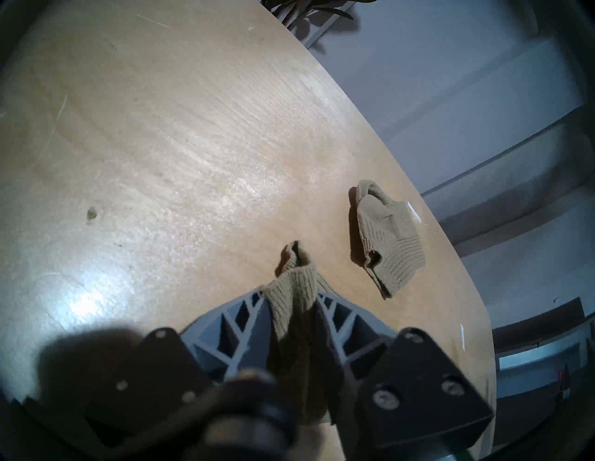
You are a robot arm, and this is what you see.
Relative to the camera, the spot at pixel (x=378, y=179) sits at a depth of 31 cm.
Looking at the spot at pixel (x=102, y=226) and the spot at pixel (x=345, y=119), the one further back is the spot at pixel (x=345, y=119).
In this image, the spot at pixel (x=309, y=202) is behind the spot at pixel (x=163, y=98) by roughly 6 cm.
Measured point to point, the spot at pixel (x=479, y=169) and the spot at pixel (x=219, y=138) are 206 cm apart.
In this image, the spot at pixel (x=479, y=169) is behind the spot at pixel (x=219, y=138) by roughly 139 cm.
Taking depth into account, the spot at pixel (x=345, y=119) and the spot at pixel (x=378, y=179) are 10 cm apart.
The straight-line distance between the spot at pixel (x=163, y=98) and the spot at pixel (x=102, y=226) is 9 cm.
